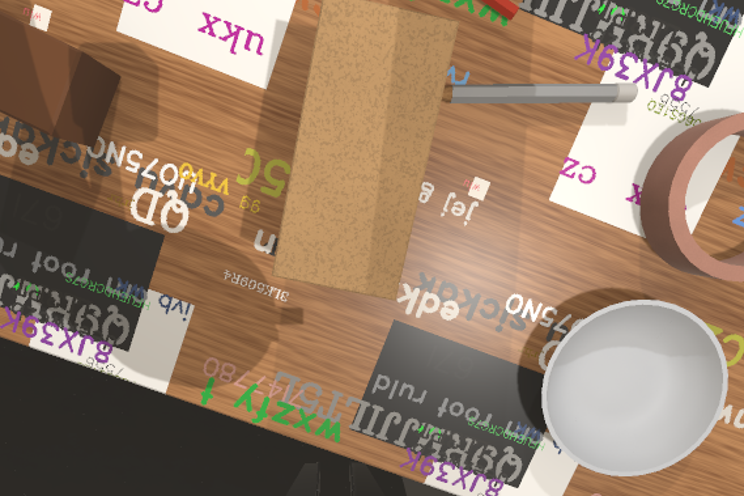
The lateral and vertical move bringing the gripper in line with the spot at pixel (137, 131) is 11.6 centimetres to the left and 14.2 centimetres up.
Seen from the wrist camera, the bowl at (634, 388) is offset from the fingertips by 19.2 centimetres to the right.
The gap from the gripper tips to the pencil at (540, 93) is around 22.9 centimetres.
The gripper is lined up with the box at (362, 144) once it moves 1.2 centimetres to the right and 12.3 centimetres up.
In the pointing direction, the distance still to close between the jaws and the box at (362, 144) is 4.5 centimetres.
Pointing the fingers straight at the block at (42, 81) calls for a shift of 14.3 centimetres to the left and 15.8 centimetres up.
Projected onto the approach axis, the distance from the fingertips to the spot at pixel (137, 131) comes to 12.4 centimetres.
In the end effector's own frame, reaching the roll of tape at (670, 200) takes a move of 18.7 centimetres to the right, 10.1 centimetres up and 10.0 centimetres forward.
